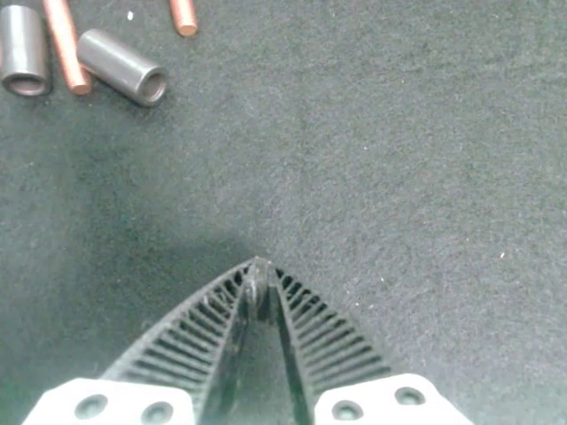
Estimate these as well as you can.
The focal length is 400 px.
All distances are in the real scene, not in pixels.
Going straight from the point at (538, 167) to the point at (161, 338) covers 5.6 inches.
Given the point at (243, 280) and the point at (337, 248), the farther one from the lens is the point at (337, 248).
The nearer to the camera, of the point at (161, 338) and the point at (58, 170), is the point at (161, 338).
Measured in 3D, the distance from the point at (368, 382) to the point at (337, 248) is 2.8 inches.
The point at (310, 338) lies at roughly 3.8 inches from the camera.
Comparing the point at (368, 382) with the point at (538, 167), the object at greater depth is the point at (538, 167).
Going straight from the point at (243, 280) to the point at (310, 338) covers 1.3 inches.
